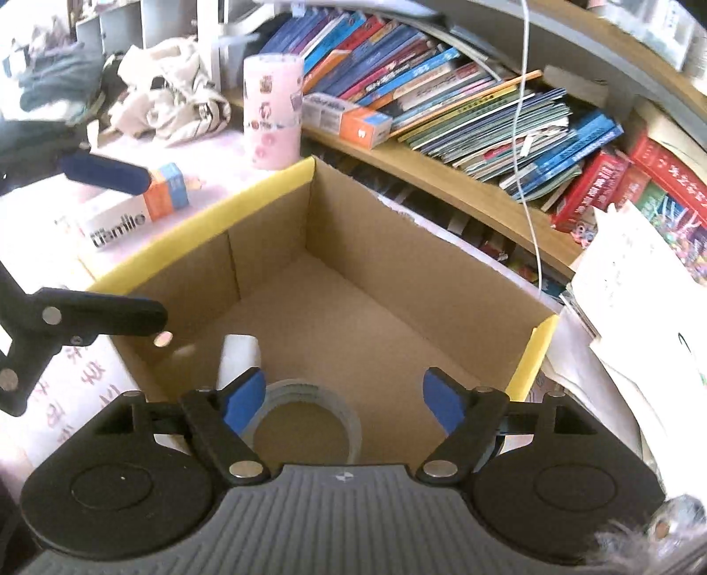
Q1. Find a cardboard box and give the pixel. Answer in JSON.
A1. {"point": [397, 283]}

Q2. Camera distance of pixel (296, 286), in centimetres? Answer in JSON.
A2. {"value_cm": 33.6}

